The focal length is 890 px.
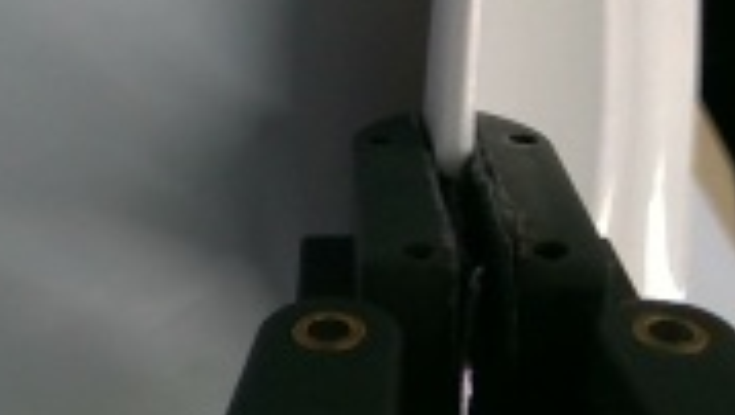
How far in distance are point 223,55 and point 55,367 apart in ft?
0.158

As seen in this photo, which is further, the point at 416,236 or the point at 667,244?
the point at 667,244

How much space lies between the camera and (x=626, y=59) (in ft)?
0.799

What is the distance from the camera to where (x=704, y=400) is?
6.5 cm

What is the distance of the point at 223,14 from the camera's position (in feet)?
0.408

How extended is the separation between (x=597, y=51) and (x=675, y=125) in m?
0.041

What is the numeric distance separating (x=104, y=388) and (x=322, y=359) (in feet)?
0.150

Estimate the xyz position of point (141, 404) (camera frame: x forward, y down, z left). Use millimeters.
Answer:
(109, 24, 27)

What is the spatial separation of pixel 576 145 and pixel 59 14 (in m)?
0.163

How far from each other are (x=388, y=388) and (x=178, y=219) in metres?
0.057

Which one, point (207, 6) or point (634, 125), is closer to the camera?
point (207, 6)

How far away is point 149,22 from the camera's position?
0.112m

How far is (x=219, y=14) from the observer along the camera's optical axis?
0.406 ft

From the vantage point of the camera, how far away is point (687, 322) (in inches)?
2.98

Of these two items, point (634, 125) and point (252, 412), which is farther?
point (634, 125)

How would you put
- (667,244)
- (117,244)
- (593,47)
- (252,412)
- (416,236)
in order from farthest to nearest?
(667,244)
(593,47)
(117,244)
(416,236)
(252,412)

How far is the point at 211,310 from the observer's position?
12.0 centimetres

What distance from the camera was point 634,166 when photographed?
0.255 metres

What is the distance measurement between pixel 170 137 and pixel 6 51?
2.5 cm

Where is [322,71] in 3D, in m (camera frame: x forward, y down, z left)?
(0.137, -0.021, 0.007)

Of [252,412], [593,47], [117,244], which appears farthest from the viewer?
[593,47]

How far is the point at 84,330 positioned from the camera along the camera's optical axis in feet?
0.335

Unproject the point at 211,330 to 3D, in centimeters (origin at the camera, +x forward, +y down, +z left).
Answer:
(12.0, 1.6, 2.1)
